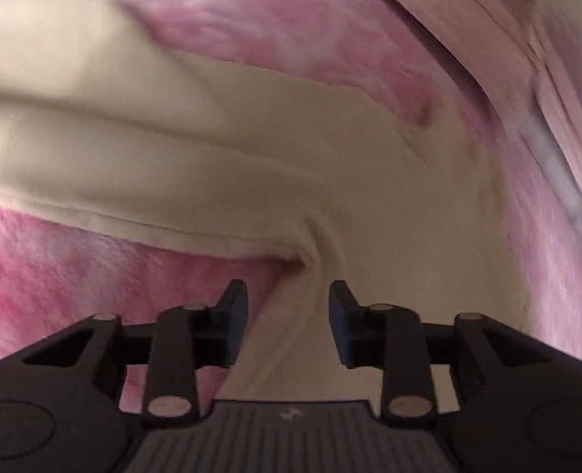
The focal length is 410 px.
Q: What depth would a depth sensor at the camera report for the point at 241,59?
[1] 6.8 centimeters
[2] 24.8 centimeters
[3] 16.1 centimeters
[4] 10.5 centimeters
A: 2
Q: What is the distance between the point at 531,57 and the point at 238,243, measured point to point?
[1] 21.9 centimeters
[2] 10.0 centimeters
[3] 4.6 centimeters
[4] 47.9 centimeters
A: 4
Q: How far does the point at 31,311 lie from the point of view of this shot?
[1] 13.0 centimeters
[2] 6.3 centimeters
[3] 55.4 centimeters
[4] 26.8 centimeters
A: 1
Q: Estimate how far the point at 389,161 lies from the point at 384,320 in the physical scene.
[1] 24.4 centimeters
[2] 11.2 centimeters
A: 1
Q: Along the viewing direction, how far away is the point at 531,57?
[1] 43.3 centimeters
[2] 20.4 centimeters
[3] 91.6 centimeters
A: 1
Q: What's the z-distance of the point at 384,320 from the camera?
[1] 17.8 centimeters
[2] 9.9 centimeters
A: 2
Q: When you look at this picture and think about how far things are from the camera, which would you say is nearer, the point at 238,243 or the point at 154,263?
[1] the point at 154,263
[2] the point at 238,243
A: 1
